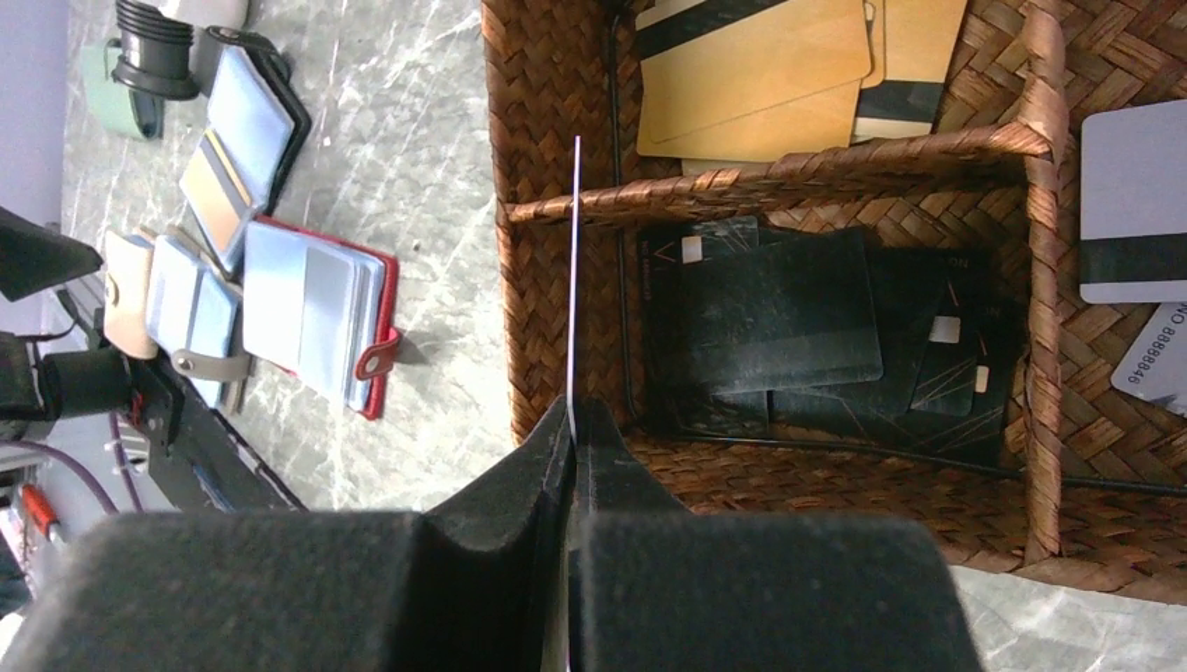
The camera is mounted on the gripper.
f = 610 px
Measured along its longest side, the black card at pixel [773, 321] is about 7.5 centimeters.
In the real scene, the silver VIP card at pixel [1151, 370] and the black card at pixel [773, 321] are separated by 10.9 centimeters, point to point.
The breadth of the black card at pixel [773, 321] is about 5.2 centimeters.
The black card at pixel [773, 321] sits 22.8 centimeters from the camera.
